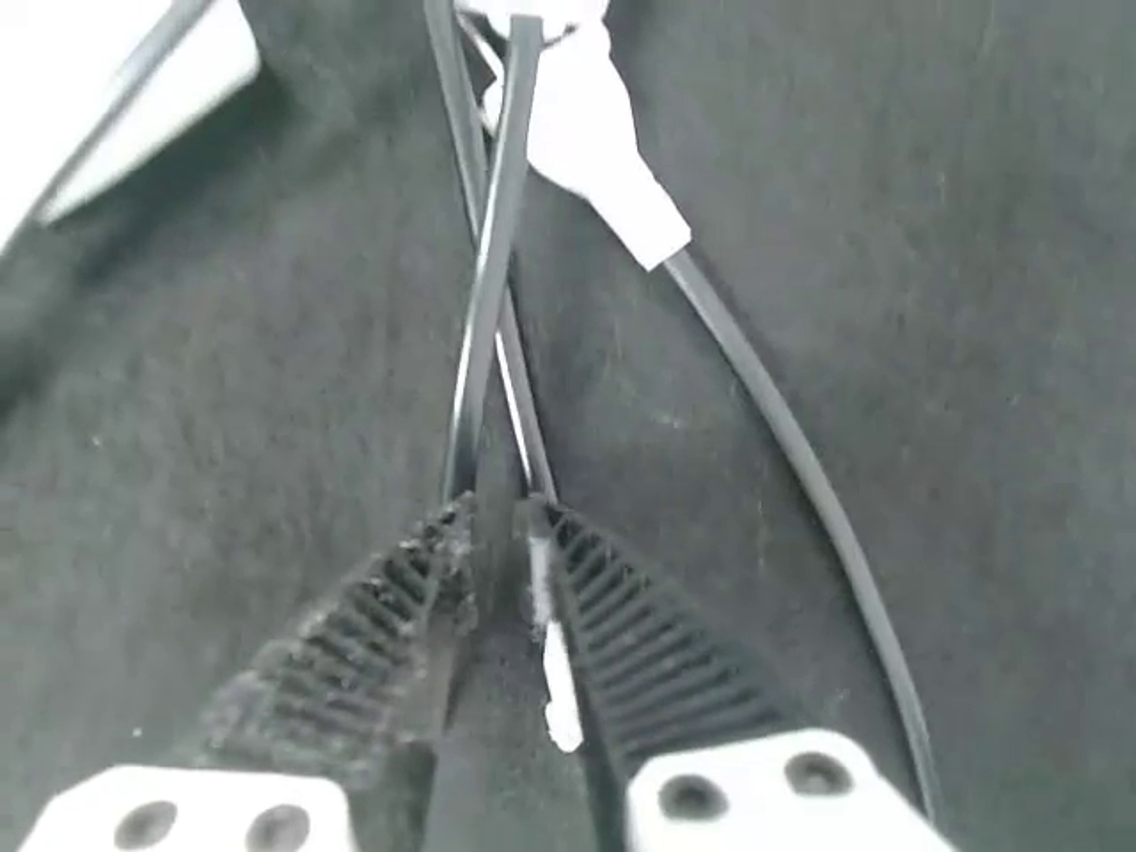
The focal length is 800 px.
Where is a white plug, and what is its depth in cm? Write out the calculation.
Location: (581, 128)
Opposite edges: (548, 176), (636, 139)
Size in pixels = √((636 - 548)² + (176 - 139)²) = 95 px
True size ≈ 1.6 cm
Depth = focal length · true size / size in pixels = 800 · 1.6 / 95 = 13.5 cm
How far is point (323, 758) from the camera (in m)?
0.081
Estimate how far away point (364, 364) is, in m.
0.142
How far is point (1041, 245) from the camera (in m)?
0.158
